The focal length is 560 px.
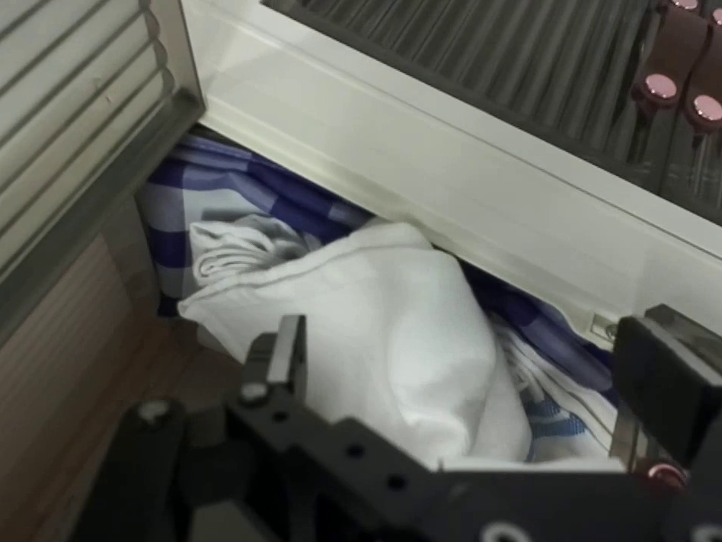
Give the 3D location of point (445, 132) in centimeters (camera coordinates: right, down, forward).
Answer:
(3.6, -5.9, 23.8)

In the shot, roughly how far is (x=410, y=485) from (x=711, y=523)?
4.0cm

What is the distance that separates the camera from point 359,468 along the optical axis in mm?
87

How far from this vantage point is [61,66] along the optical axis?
163 mm

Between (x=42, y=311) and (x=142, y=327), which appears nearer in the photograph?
(x=42, y=311)

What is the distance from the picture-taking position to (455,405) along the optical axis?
8.04 inches

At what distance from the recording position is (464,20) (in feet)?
0.903

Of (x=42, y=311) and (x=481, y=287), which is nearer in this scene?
(x=481, y=287)

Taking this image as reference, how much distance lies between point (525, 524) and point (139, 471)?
0.060 meters

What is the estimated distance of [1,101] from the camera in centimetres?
15.0

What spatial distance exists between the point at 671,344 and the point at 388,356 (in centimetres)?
9.9

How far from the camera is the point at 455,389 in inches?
8.14

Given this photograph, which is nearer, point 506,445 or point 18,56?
point 18,56

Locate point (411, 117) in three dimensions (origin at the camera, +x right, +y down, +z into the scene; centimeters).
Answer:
(2.2, -6.6, 23.9)

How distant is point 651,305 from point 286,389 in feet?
0.532

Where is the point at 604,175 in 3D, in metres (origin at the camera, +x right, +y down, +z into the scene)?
(0.103, -0.041, 0.240)

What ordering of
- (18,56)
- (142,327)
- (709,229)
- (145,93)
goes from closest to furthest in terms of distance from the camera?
(18,56) < (145,93) < (709,229) < (142,327)

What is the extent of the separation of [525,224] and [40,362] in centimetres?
26.0

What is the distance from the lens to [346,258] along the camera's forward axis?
22.3cm

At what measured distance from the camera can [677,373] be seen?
13.3 centimetres

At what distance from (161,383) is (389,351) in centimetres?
30.8

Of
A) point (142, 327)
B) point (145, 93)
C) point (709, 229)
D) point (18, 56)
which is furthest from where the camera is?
point (142, 327)

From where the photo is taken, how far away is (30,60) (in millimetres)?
153
